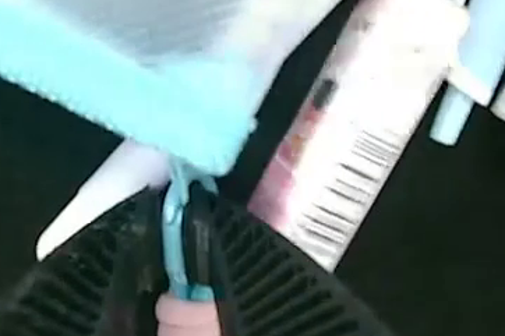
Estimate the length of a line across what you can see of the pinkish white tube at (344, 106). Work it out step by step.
True size ≈ 2.1 cm
Edge pixels: (309, 87), (407, 141)
Size in the image = sqrt((407 - 309)^2 + (141 - 87)^2) = 112 px
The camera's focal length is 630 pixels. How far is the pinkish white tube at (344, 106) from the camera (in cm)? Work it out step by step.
Distance = focal length * true size / size in the image = 630 * 2.1 / 112 = 11.8 cm
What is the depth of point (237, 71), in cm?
12.8
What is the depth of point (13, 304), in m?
0.10
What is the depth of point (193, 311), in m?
0.13
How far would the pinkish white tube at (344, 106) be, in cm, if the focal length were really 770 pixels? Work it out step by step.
Distance = focal length * true size / size in the image = 770 * 2.1 / 112 = 14.4 cm
